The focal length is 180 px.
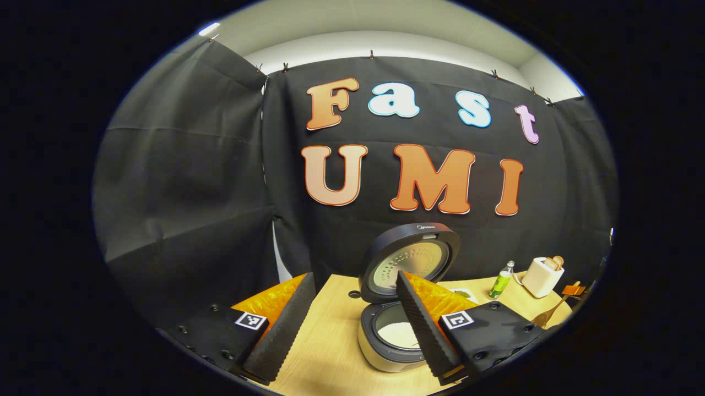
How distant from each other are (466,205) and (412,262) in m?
0.512

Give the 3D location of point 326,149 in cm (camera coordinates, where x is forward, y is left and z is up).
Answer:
(82.7, 12.9, 28.4)

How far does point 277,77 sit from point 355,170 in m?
0.963

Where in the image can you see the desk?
(330, 341)

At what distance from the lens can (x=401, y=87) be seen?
26.69 inches

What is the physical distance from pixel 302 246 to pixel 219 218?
60.0 cm

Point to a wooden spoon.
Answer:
(547, 315)

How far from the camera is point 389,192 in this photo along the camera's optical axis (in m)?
0.772

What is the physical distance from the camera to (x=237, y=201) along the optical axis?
2.294 feet

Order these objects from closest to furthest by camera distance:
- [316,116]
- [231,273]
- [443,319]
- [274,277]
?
1. [443,319]
2. [231,273]
3. [316,116]
4. [274,277]

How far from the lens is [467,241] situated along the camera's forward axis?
2.290 ft

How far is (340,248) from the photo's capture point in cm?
91.6

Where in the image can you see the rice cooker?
(394, 341)

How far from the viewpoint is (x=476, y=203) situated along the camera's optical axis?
667 mm

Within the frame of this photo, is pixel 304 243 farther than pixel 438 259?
Yes

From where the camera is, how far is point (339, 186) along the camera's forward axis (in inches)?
33.23

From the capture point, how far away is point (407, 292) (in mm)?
115

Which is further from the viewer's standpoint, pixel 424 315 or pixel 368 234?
pixel 368 234

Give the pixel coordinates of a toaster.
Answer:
(542, 276)

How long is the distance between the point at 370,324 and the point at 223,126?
99.9 cm

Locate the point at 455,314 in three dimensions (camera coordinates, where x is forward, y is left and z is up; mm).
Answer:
(64, -56, -71)

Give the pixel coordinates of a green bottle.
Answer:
(502, 280)
